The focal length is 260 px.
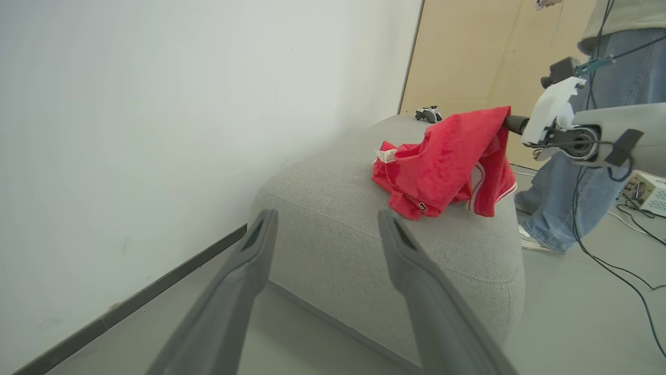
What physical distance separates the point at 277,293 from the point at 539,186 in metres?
1.09

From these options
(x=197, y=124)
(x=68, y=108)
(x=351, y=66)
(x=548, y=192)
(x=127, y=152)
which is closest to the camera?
(x=68, y=108)

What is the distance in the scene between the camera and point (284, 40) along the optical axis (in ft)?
2.54

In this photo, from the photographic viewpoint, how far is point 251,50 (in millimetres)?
695

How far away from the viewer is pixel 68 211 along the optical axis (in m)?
0.47

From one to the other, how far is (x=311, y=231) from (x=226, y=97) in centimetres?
45.8

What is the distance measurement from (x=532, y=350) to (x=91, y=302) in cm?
105.7

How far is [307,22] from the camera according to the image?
0.82 metres

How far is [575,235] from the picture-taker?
2.824 ft

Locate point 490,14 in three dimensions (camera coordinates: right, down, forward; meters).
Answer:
(0.943, -1.098, 1.435)

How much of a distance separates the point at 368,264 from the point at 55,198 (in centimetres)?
59.4

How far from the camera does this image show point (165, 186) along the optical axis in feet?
2.04

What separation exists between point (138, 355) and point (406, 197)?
0.71 meters

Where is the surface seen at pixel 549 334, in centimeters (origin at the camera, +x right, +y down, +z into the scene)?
(58.2, 36.2, 64.0)

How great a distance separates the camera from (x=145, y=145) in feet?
1.82

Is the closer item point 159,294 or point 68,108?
point 68,108

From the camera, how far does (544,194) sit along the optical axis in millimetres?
918

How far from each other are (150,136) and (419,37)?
1.73 m

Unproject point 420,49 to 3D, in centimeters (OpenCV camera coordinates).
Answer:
(59.0, -100.1, 165.7)

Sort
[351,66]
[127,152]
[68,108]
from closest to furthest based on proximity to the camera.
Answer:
[68,108]
[127,152]
[351,66]

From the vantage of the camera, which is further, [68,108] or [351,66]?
[351,66]

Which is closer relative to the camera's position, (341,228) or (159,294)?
(341,228)

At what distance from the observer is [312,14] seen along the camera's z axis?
0.82 m
